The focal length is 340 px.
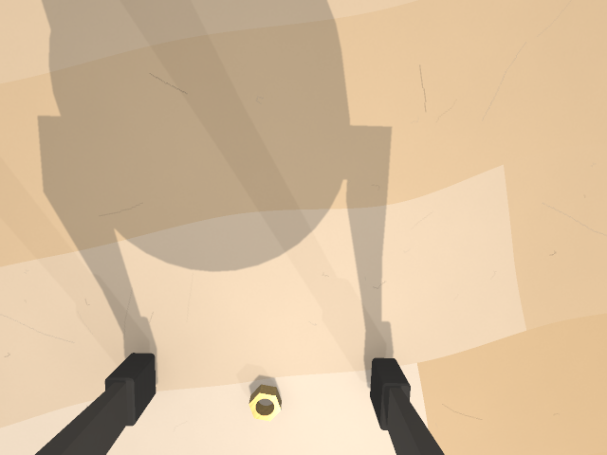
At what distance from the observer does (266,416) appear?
11.4 cm

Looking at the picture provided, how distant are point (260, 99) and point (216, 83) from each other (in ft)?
0.046

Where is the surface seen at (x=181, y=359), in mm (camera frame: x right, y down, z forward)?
(-42, 46, 116)

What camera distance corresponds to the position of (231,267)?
0.111 meters

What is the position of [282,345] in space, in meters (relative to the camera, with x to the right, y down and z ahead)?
(-0.007, 0.041, 0.116)

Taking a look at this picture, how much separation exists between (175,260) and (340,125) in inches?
2.72

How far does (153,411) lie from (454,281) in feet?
0.376

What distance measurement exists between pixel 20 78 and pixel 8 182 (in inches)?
1.27

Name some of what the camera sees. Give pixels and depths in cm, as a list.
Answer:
- nut [262,409]: 11.7 cm

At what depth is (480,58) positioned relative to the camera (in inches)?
4.06

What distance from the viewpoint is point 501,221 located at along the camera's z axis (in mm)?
111

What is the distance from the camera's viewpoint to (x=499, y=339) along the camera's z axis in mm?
117

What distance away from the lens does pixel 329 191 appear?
108mm

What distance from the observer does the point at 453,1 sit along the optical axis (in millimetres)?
101

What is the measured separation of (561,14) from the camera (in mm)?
102
